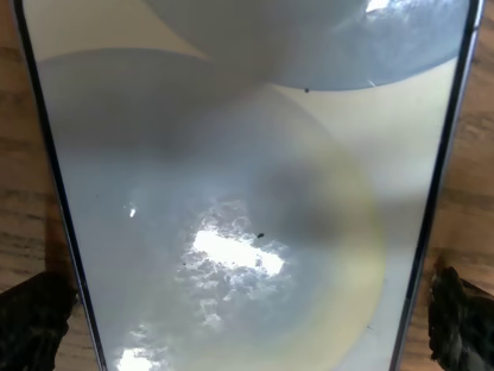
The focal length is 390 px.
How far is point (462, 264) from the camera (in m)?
0.093
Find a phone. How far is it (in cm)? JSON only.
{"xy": [248, 71], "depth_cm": 7.0}
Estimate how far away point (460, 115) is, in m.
0.077
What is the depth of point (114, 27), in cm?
6.6
